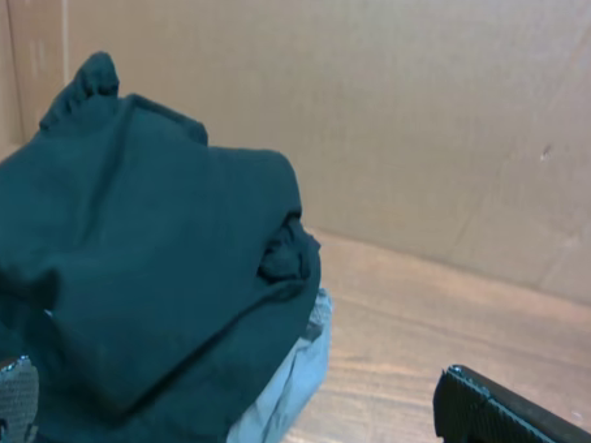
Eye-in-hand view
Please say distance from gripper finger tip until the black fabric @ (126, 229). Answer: 18.3 cm
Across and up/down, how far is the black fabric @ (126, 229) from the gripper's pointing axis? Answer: left 6.9 cm; down 4.2 cm
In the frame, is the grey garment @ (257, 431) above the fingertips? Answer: no
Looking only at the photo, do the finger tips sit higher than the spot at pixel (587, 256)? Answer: no
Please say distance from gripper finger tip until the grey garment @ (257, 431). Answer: 23.7 cm
